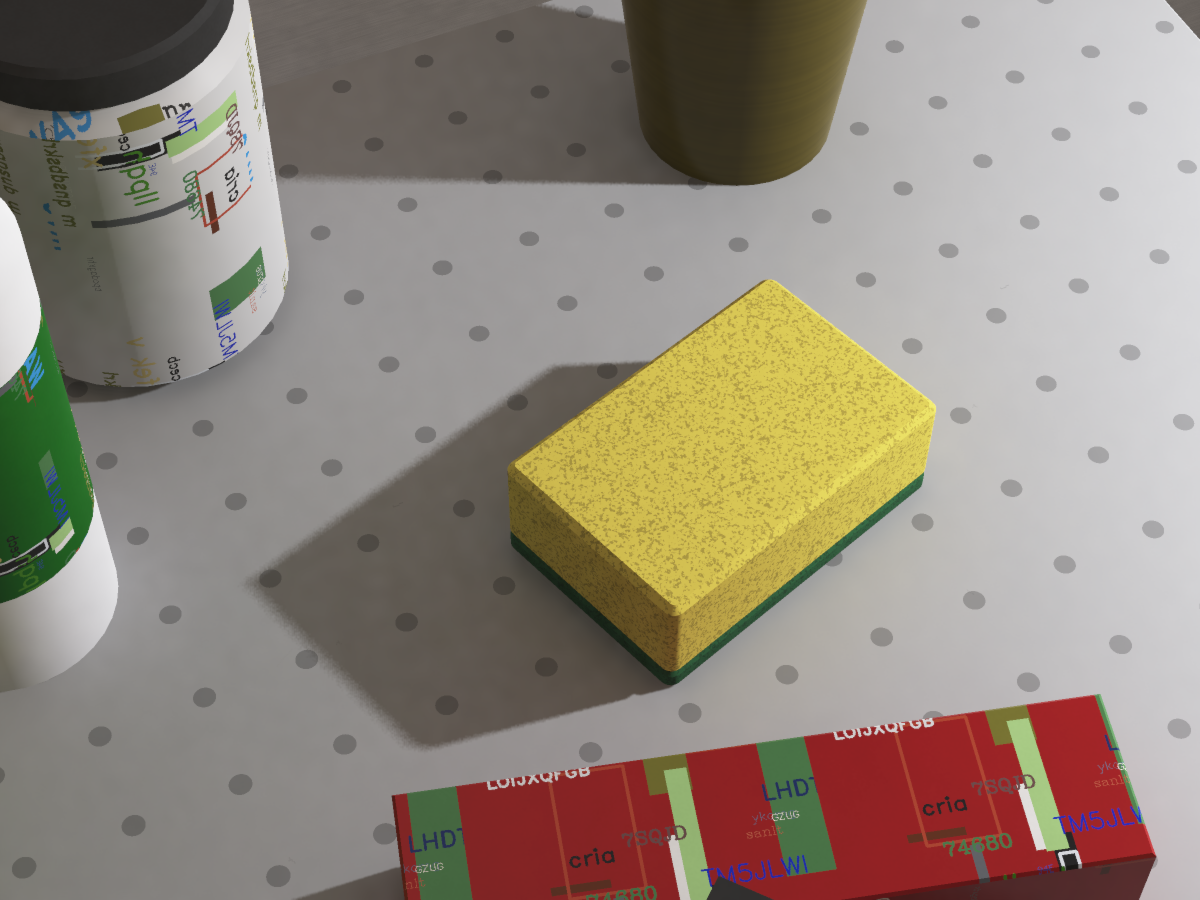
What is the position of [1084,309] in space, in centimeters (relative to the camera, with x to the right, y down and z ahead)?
(14.6, -4.2, 71.3)

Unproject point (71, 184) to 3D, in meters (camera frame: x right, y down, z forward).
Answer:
(-0.139, -0.070, 0.619)

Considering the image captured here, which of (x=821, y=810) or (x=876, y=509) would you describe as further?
(x=876, y=509)

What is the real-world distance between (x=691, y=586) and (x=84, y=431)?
193 millimetres

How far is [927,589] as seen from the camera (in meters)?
0.651

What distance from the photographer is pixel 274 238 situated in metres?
0.687

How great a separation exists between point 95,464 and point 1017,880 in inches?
11.32

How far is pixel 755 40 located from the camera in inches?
26.92

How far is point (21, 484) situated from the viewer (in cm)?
57.2

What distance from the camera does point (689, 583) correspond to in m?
0.608

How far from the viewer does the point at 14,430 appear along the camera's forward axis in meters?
0.559

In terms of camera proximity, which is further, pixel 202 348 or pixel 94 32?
pixel 202 348

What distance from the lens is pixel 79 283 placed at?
0.651 meters

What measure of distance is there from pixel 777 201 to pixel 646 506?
15.6 centimetres

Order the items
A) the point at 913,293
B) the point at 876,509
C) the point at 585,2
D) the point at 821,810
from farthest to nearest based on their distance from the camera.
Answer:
the point at 585,2, the point at 913,293, the point at 876,509, the point at 821,810

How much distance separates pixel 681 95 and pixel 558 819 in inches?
9.76

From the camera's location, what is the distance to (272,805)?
610 millimetres
